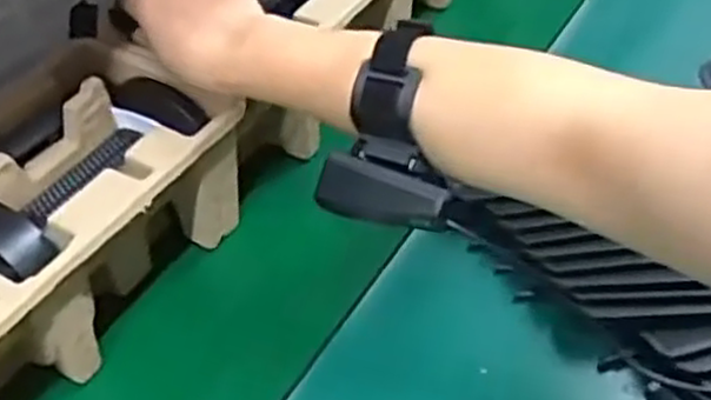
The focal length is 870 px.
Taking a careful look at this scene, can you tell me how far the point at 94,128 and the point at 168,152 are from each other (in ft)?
0.27

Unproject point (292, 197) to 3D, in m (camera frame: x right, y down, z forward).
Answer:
(-0.046, -0.002, 0.630)

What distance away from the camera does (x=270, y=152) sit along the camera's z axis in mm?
648

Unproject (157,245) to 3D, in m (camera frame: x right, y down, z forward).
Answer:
(-0.135, 0.031, 0.588)

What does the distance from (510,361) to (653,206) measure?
15.3 cm

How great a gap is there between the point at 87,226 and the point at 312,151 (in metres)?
0.21

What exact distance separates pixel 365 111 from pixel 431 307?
140mm

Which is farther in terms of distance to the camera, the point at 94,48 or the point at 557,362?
the point at 94,48

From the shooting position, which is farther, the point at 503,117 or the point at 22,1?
the point at 22,1

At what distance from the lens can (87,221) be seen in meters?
0.47

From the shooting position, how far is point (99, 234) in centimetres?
46.6

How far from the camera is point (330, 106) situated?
0.47 metres

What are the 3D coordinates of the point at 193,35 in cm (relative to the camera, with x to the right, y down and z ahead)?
(-9.5, -9.7, 50.5)

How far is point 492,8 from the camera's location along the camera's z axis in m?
1.51

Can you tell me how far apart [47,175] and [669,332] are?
382 mm

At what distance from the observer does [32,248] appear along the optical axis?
1.557ft

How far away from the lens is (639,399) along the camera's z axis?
1.608 ft

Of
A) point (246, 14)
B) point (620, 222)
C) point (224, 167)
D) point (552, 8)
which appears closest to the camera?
point (620, 222)

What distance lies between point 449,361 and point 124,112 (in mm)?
255

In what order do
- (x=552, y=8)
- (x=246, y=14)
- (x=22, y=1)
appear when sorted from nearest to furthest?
1. (x=246, y=14)
2. (x=22, y=1)
3. (x=552, y=8)

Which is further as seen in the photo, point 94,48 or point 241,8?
point 94,48

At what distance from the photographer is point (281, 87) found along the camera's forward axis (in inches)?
18.59

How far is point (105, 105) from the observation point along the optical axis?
0.56 meters
